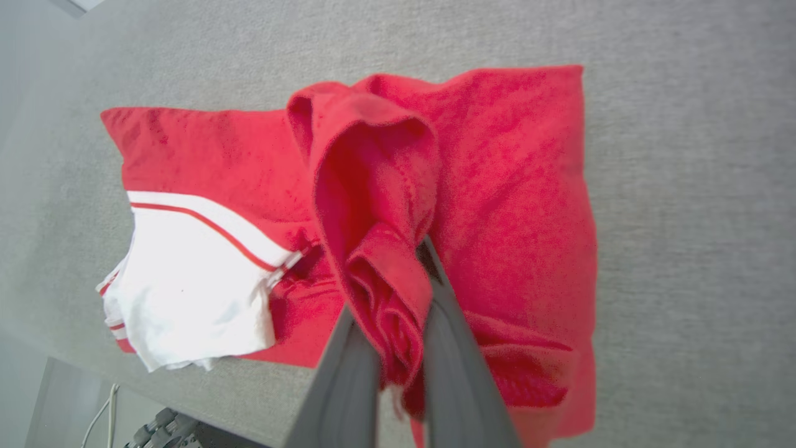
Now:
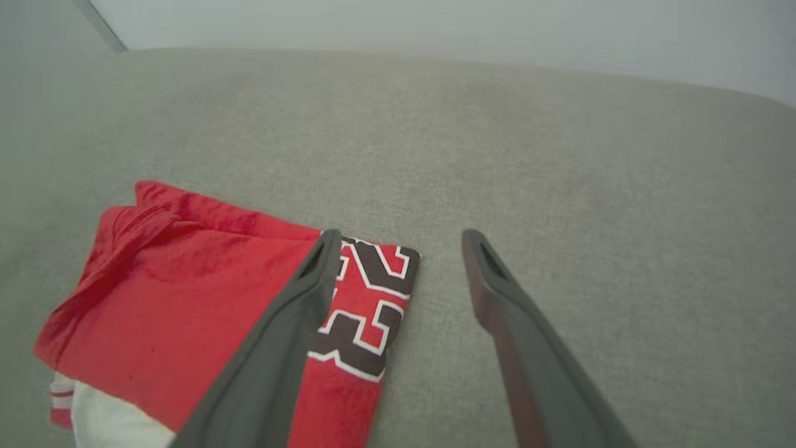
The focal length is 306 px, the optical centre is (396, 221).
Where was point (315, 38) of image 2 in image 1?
out of view
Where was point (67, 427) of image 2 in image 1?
[134, 353]
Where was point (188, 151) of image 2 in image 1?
[156, 78]
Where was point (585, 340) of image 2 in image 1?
[642, 139]
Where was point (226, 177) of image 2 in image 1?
[195, 88]
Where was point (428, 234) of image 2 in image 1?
[419, 72]
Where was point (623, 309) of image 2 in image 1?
[694, 88]
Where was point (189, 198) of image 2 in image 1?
[155, 114]
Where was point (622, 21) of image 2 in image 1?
out of view
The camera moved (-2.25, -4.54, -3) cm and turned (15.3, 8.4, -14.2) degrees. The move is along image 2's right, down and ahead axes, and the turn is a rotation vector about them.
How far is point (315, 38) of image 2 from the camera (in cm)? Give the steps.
In image 1: out of view, so can't triangulate
Depth by eye ≈ 61.3 cm
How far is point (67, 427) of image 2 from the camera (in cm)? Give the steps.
In image 1: (134, 353)
Lens distortion: too large to triangulate
Depth by eye ≈ 18.8 cm
